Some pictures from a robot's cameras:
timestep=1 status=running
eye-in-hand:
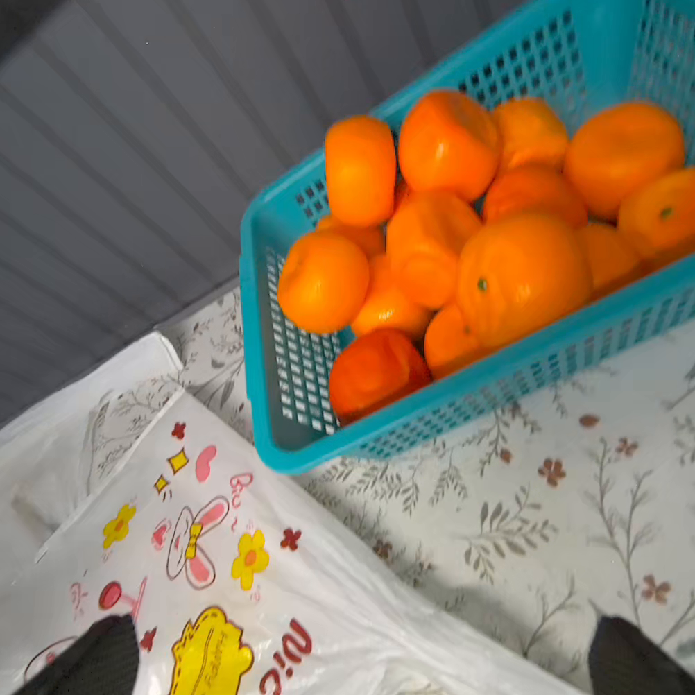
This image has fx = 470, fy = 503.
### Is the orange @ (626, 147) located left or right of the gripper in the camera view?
right

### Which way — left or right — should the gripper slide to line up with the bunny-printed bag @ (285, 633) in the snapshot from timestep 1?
left

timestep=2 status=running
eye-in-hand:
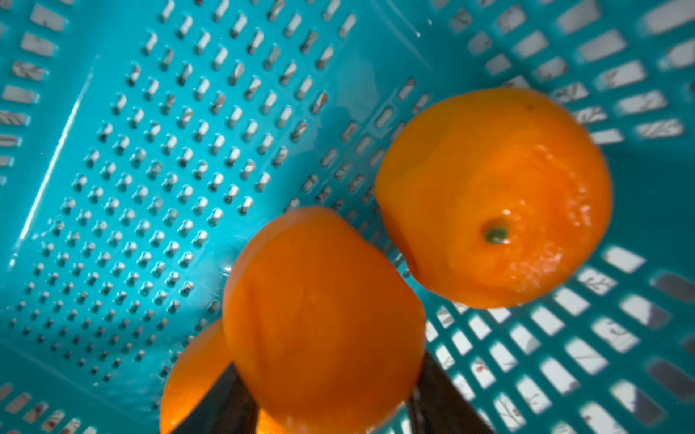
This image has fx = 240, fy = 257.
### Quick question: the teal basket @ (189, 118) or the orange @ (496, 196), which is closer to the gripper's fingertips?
the orange

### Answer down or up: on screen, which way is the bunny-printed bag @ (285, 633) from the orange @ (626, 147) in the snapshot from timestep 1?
down

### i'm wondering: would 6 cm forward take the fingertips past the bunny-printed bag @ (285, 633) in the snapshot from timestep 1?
no

